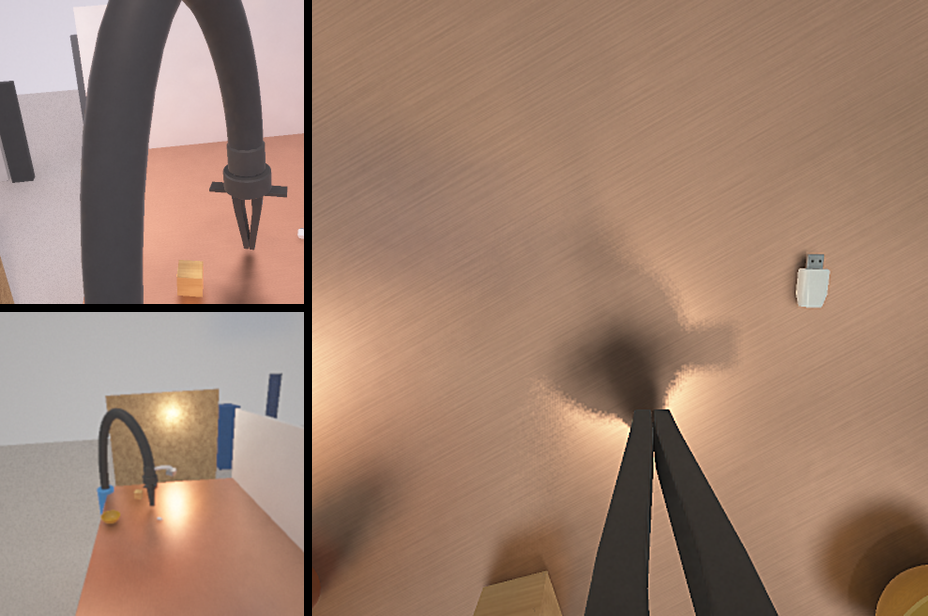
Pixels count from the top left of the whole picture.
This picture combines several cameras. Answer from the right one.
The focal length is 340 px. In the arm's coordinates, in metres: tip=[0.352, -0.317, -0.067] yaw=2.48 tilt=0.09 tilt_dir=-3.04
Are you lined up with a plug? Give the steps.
Plug: at (812, 281)
Going straight down, the gripper lands at: (649, 417)
Offset right in the picture ≈ 0.078 m
Offset up in the picture ≈ 0.068 m
Picture right, in the arm's axes = (cos(yaw), sin(yaw)) = (cos(2.48), sin(2.48)) = (-0.789, 0.614)
Picture up, in the arm's axes = (-sin(yaw), cos(yaw)) = (-0.614, -0.789)
Move = offset right * picture right + offset up * picture up = 0.078 * (-0.789, 0.614) + 0.068 * (-0.614, -0.789) = (-0.103, -0.006) m
Goal = tip + move = (0.352, -0.317) + (-0.103, -0.006) = (0.249, -0.323) m
Distance to move = sqrt((-0.103)^2 + (-0.006)^2) = 0.103 m
Lined up (within 0.02 m)? 0.103 >= 0.02, so no
